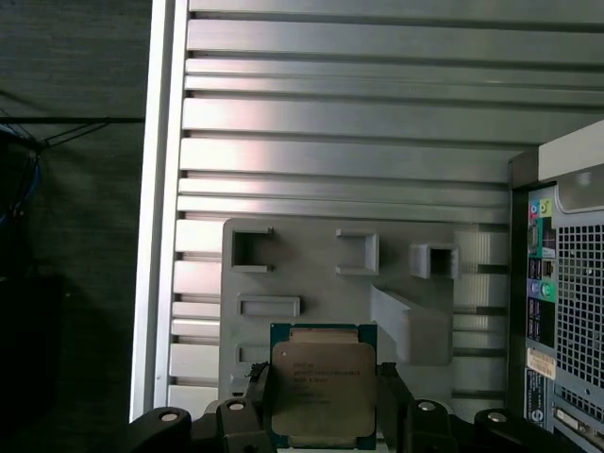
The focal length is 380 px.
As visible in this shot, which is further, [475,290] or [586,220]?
[475,290]

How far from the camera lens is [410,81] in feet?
1.188

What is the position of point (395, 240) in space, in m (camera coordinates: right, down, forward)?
(0.090, 0.009, 0.352)

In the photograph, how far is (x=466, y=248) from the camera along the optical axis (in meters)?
0.356

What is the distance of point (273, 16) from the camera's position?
1.207 ft

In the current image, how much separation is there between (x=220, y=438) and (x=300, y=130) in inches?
11.98

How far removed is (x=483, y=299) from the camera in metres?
0.354

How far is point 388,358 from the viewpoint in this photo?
0.348 m

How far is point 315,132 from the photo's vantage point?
362 mm

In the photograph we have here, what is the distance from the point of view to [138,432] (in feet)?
0.309

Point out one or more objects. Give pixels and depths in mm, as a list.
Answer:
- cpu [324,389]: 152 mm

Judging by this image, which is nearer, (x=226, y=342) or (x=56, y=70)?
(x=226, y=342)

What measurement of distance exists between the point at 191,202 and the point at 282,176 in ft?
0.303

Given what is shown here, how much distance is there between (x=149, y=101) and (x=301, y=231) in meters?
0.197

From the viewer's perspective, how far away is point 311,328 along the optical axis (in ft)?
0.548

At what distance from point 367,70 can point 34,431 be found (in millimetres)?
1454

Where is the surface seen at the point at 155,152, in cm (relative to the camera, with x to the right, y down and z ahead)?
(-14.1, -7.6, 36.4)
